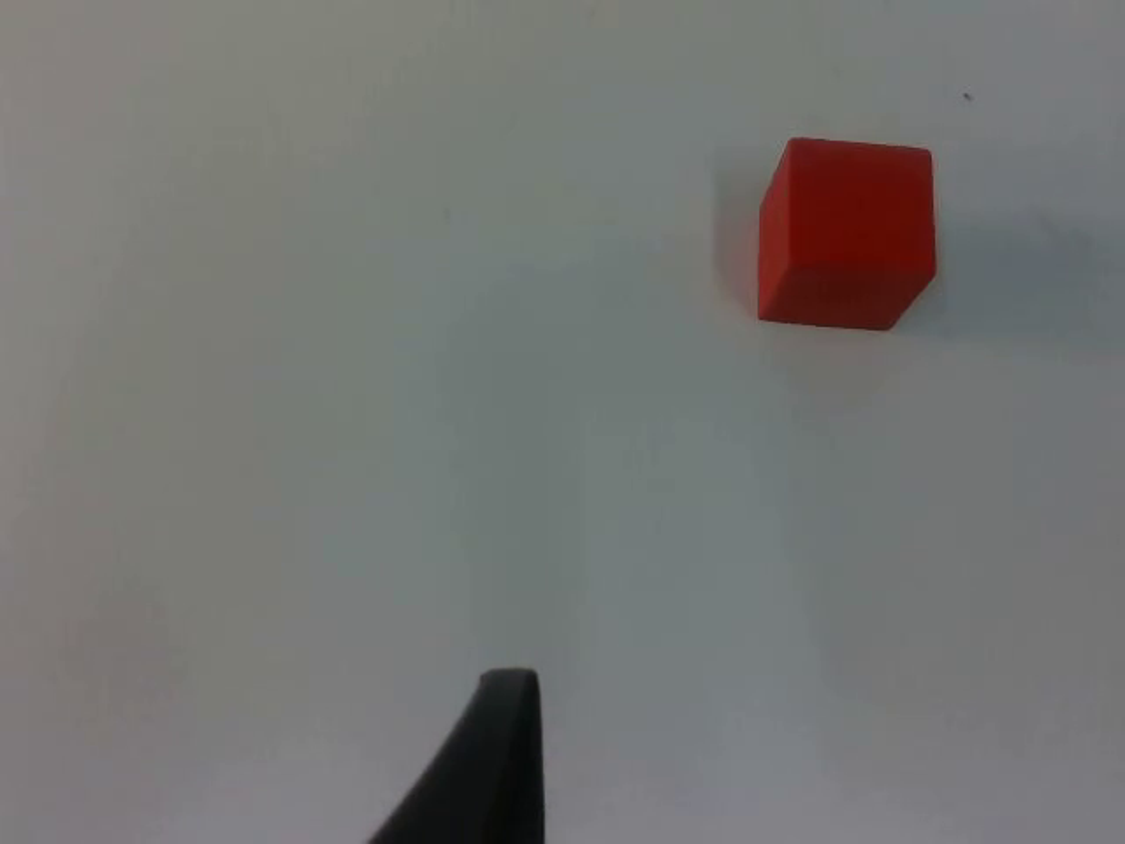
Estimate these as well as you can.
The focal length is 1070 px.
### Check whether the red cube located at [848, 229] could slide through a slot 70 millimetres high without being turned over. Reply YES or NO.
YES

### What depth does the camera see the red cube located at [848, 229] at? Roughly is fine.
353 millimetres

